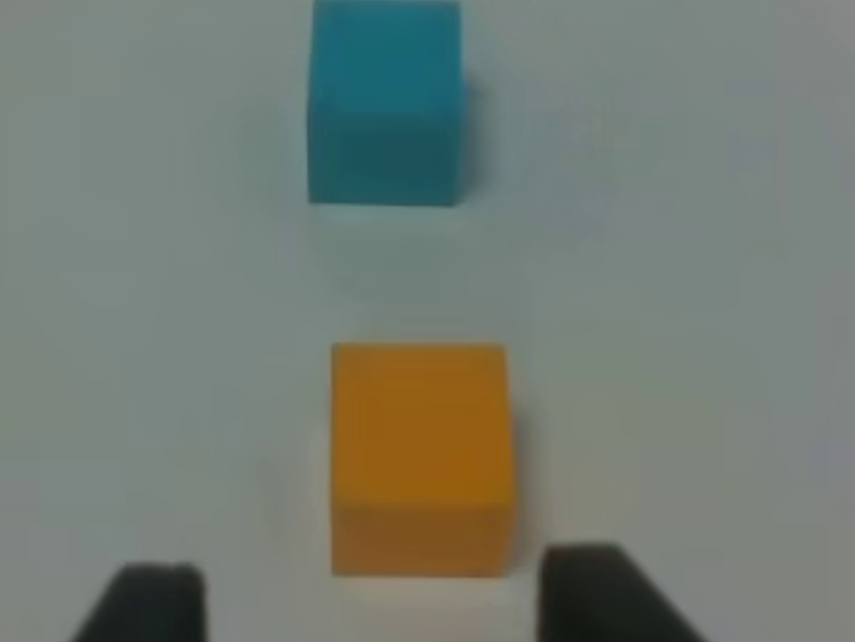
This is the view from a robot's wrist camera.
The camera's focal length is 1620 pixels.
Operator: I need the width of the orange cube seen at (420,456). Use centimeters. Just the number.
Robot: 4
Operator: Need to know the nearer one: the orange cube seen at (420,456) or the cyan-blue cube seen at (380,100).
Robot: orange cube
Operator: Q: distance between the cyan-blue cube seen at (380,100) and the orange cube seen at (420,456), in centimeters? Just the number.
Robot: 10
